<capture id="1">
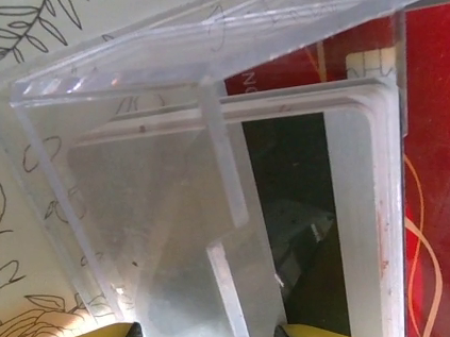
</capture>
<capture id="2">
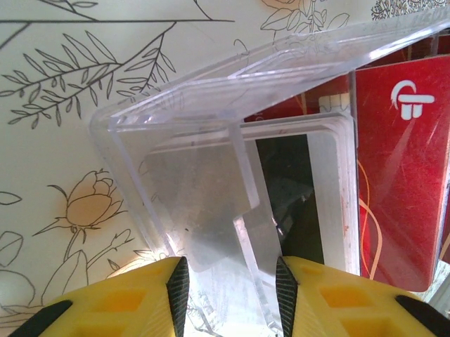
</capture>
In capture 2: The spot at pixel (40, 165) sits 0.07 metres from the camera.
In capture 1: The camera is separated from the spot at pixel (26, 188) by 0.08 metres.
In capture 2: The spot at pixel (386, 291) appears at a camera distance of 0.06 metres.
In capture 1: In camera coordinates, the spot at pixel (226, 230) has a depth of 0.08 metres.
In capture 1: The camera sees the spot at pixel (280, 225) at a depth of 0.08 metres.
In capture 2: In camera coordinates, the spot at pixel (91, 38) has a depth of 0.07 metres.
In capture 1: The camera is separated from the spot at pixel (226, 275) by 0.08 metres.
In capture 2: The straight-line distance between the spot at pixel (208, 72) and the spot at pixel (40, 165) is 0.06 metres.
